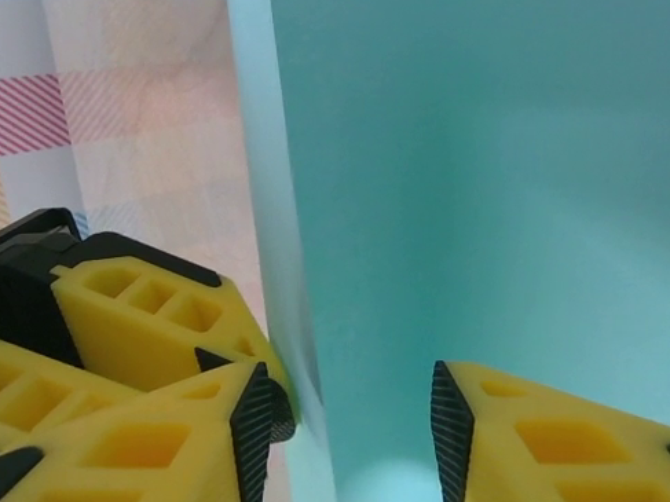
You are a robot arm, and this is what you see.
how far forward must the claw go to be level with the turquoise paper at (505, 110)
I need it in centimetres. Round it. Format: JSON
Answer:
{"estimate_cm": 5}
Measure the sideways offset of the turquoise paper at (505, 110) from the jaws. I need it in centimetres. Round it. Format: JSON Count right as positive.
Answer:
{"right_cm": 4}
